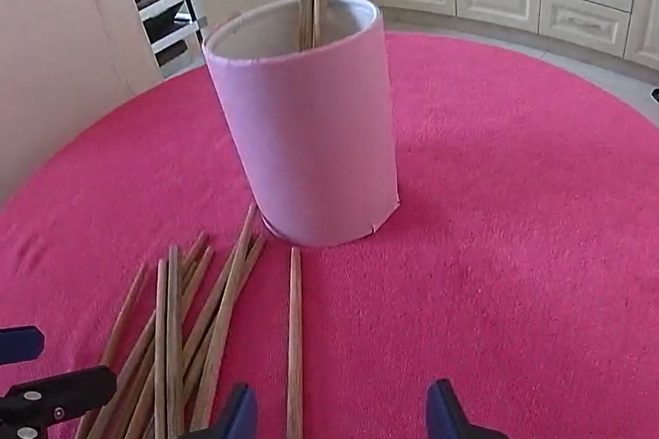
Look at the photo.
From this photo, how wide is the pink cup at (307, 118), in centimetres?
7.0 cm, roughly.

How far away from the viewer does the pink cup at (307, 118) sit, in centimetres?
Maybe 17.2 cm.

